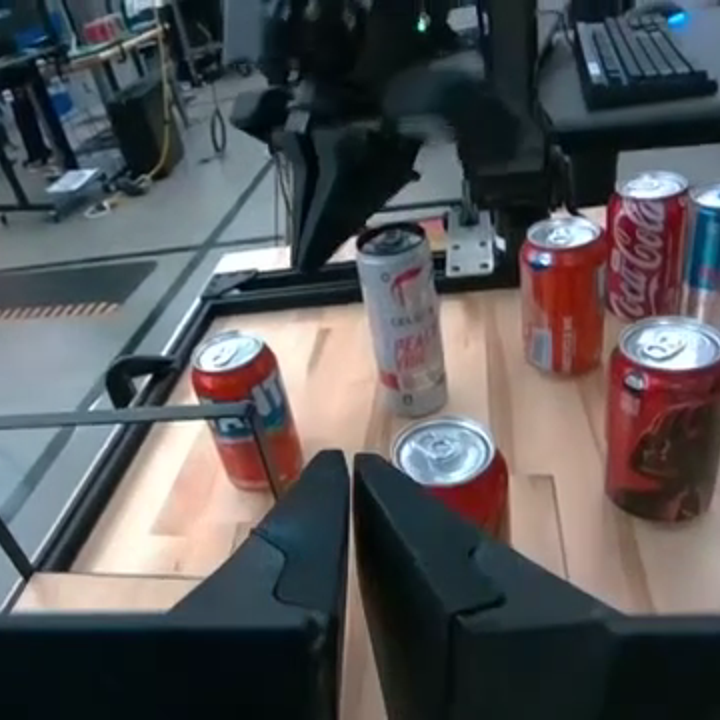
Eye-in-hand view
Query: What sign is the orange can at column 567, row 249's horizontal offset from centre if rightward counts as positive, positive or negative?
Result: positive
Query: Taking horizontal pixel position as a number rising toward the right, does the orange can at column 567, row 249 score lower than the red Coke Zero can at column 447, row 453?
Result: no
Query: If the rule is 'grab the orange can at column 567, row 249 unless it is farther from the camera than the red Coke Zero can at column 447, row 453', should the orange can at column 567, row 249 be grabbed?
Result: no
